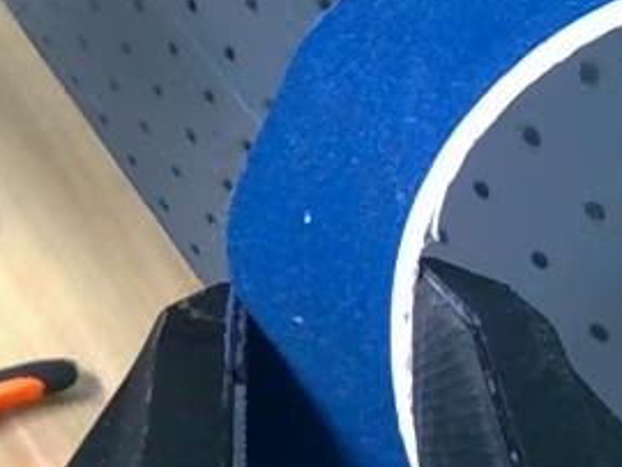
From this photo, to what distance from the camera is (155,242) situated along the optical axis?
1.299ft

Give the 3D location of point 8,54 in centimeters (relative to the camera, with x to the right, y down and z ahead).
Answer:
(-14.4, -8.6, 42.1)

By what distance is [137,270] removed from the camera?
15.12 inches

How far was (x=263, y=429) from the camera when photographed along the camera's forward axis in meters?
0.097

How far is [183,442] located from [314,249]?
0.114 feet

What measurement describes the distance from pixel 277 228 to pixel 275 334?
12 mm

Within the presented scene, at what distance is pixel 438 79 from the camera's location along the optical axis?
101 mm

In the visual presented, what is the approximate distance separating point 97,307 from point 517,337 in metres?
0.305

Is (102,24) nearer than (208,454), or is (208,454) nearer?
(208,454)

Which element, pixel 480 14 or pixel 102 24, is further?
pixel 102 24

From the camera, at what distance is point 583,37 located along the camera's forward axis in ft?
0.333

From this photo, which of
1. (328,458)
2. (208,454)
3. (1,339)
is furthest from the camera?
(1,339)

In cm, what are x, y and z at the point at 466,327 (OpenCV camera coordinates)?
(1.4, 0.8, 8.4)

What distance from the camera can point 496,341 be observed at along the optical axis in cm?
8.1

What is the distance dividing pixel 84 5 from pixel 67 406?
0.569 feet

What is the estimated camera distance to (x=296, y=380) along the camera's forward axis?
0.097 m

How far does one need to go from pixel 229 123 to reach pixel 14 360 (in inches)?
4.83

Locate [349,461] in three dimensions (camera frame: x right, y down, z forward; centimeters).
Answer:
(0.4, 2.4, 9.5)

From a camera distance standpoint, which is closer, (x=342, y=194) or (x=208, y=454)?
(x=208, y=454)

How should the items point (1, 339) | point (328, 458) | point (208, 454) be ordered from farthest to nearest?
point (1, 339), point (328, 458), point (208, 454)

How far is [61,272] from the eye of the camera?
1.211ft

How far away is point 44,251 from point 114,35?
0.316 feet

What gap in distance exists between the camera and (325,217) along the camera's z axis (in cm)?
10.0
